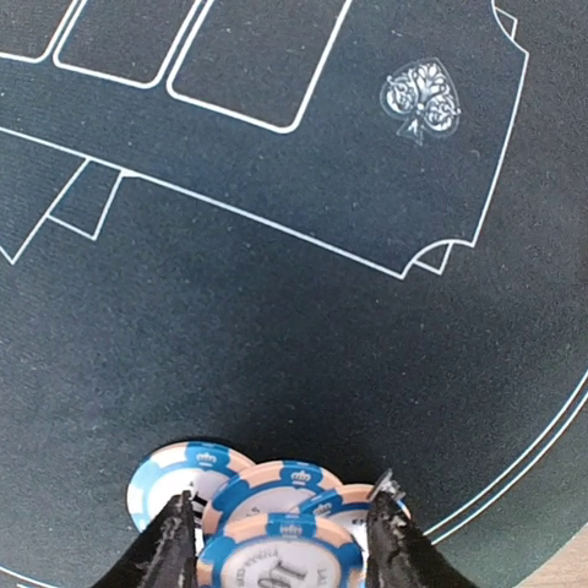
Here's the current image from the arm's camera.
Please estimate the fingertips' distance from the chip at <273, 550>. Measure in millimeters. 21
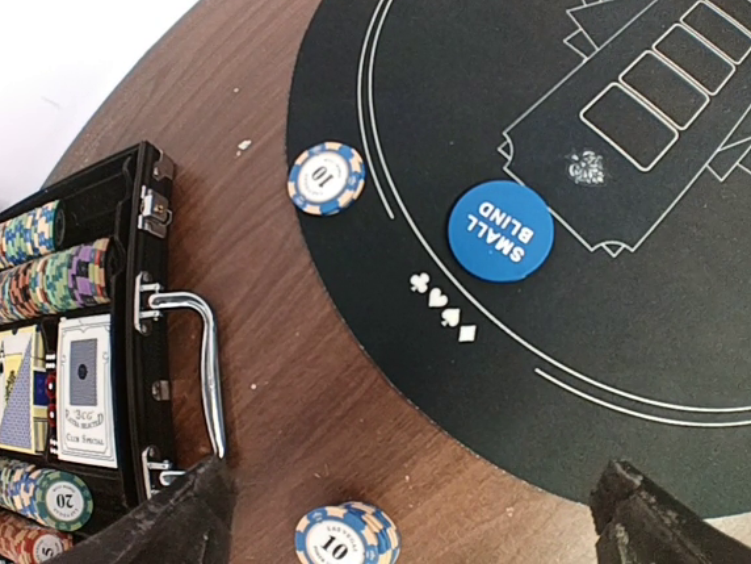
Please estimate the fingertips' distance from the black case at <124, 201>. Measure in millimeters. 224
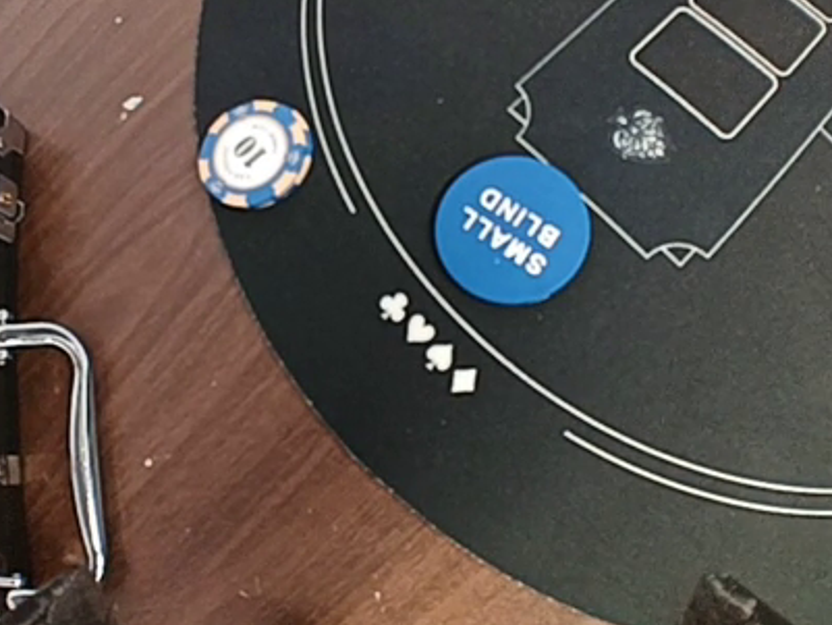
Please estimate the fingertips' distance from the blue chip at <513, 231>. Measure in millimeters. 143
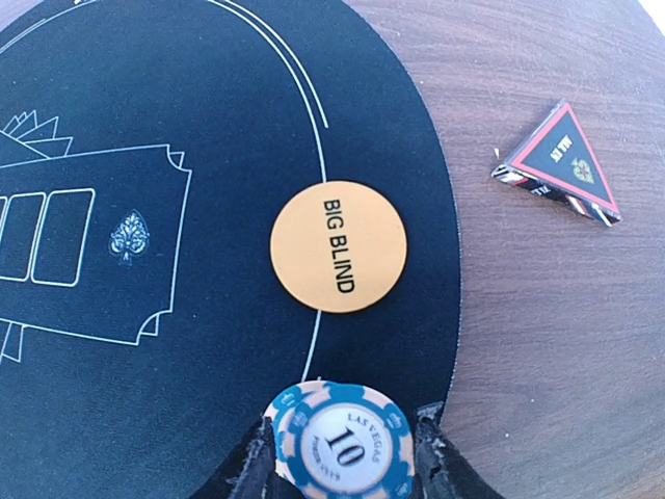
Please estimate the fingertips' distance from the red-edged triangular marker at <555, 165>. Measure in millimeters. 135
